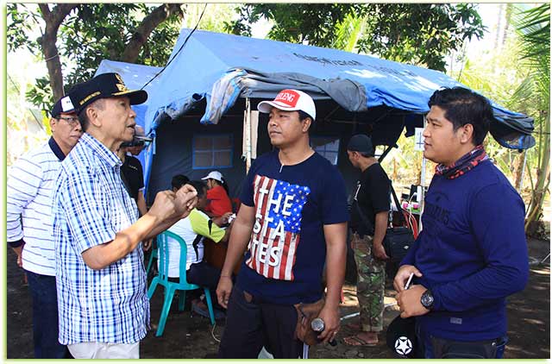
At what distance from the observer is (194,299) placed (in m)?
4.93

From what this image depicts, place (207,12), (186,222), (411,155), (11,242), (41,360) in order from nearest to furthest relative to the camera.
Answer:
(41,360)
(11,242)
(186,222)
(411,155)
(207,12)

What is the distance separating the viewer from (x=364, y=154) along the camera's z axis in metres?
4.29

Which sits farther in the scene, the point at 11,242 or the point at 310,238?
the point at 11,242

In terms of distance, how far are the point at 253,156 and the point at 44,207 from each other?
6.46ft

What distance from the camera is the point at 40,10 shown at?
7199 mm

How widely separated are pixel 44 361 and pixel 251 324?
109 cm

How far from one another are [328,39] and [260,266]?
8922 millimetres

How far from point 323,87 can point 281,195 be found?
2897 millimetres

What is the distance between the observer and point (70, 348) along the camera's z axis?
2.03 m

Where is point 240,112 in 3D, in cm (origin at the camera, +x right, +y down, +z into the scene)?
(-61, -119, 771)

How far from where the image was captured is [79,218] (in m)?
1.80

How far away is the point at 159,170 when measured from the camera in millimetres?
7434

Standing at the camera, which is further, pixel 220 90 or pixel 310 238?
pixel 220 90

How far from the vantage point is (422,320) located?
205cm

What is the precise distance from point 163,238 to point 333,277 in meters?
2.37

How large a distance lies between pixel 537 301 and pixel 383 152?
14.4 ft

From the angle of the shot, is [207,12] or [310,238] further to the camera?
[207,12]

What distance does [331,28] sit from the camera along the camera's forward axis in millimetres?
10477

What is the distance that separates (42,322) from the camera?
2.68m

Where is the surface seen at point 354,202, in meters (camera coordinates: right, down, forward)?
(0.78, 0.20, 4.43)

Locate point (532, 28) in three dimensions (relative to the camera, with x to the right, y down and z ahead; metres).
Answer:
(4.97, -2.98, 8.70)

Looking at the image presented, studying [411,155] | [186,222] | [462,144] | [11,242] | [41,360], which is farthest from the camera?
[411,155]
